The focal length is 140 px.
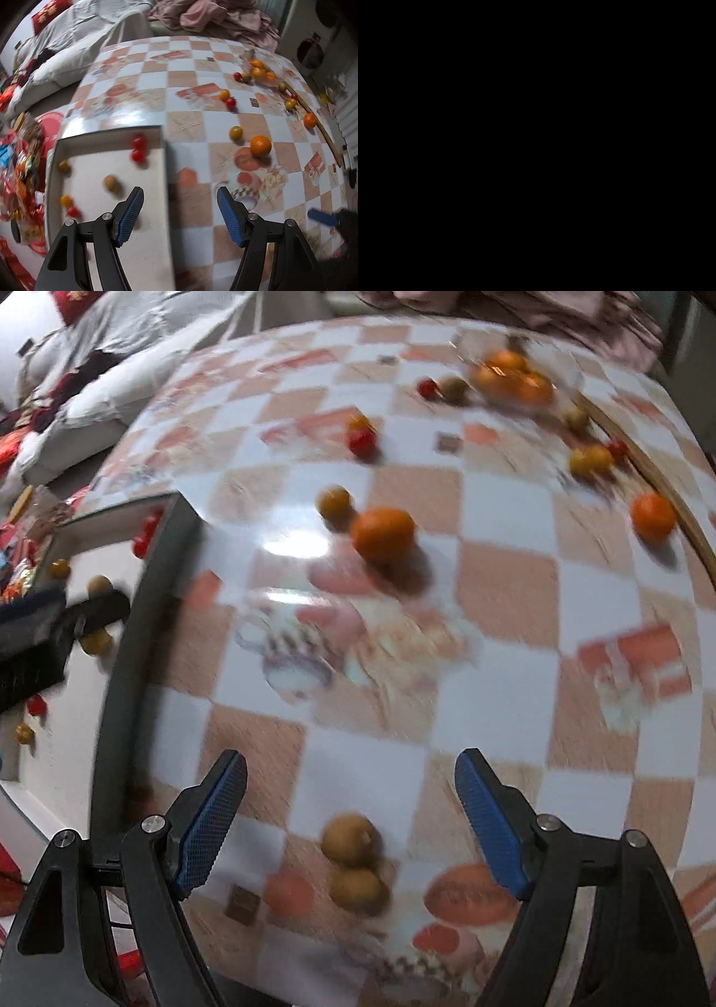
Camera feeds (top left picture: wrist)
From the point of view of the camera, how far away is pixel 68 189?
178 mm

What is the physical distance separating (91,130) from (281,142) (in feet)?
1.23

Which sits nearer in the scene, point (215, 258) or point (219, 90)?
point (215, 258)

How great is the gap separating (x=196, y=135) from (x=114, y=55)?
0.40 metres

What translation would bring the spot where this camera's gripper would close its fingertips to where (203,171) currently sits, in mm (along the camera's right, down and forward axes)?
(34, -8, 69)

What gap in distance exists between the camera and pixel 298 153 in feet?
0.69

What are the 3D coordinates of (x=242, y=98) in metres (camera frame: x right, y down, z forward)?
(0.133, -0.117, 0.256)

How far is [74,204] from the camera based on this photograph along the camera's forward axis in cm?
16.9

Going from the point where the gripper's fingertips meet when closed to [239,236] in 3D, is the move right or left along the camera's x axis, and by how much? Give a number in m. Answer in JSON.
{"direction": "right", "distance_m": 0.034}

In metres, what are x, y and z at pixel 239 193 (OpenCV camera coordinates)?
(0.088, 0.061, 0.186)

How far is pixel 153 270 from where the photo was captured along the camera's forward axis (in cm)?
13.7

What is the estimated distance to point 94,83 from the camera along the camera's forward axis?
282mm

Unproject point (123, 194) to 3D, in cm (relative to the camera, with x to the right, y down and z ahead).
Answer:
(-8.3, 6.0, 18.0)

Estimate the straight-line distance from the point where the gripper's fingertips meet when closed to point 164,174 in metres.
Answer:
0.04

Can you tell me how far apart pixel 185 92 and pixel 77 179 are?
261 millimetres

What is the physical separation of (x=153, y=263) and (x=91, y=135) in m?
0.21

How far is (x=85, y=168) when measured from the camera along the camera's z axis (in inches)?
7.66

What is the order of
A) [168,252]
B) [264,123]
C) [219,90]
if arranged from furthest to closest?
[219,90]
[264,123]
[168,252]

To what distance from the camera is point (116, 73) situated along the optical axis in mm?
291

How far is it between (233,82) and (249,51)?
13.3 centimetres

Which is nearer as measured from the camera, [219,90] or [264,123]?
[264,123]

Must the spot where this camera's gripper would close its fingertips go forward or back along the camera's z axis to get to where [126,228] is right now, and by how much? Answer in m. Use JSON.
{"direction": "back", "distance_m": 0.058}

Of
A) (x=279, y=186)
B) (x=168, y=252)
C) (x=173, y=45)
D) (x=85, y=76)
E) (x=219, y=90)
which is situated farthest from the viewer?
(x=173, y=45)

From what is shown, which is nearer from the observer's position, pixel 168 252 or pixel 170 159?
pixel 168 252

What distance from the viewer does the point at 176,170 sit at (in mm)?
200

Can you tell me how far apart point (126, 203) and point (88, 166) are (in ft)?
0.53

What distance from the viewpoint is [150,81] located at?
27.1 centimetres
